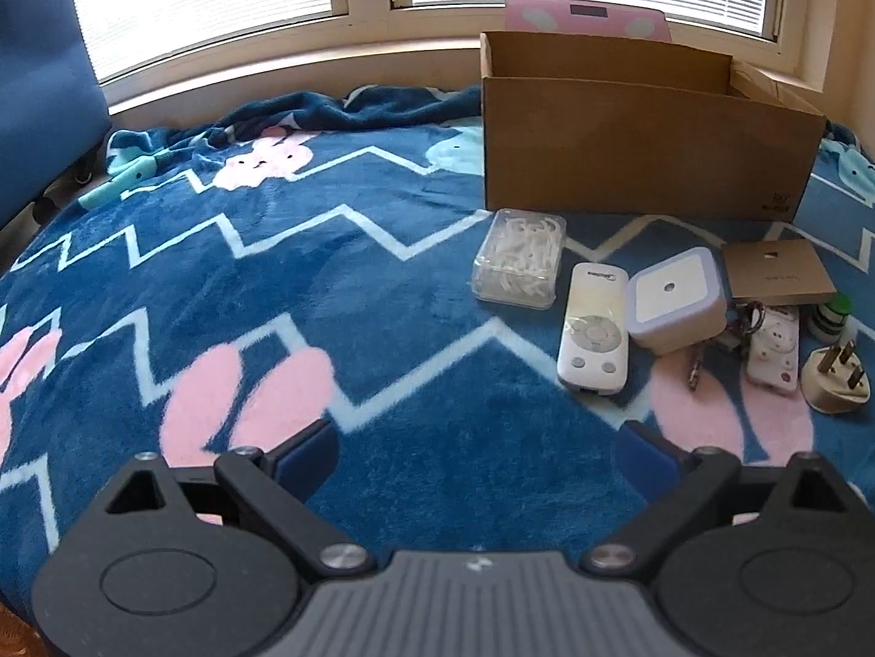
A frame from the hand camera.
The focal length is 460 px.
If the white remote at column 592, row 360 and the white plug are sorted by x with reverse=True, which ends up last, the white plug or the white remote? The white remote.
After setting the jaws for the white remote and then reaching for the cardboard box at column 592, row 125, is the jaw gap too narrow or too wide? Too narrow.
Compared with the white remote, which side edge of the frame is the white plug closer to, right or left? Right.
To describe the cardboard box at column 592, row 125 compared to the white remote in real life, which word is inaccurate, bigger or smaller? Smaller.
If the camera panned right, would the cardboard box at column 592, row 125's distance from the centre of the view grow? No.
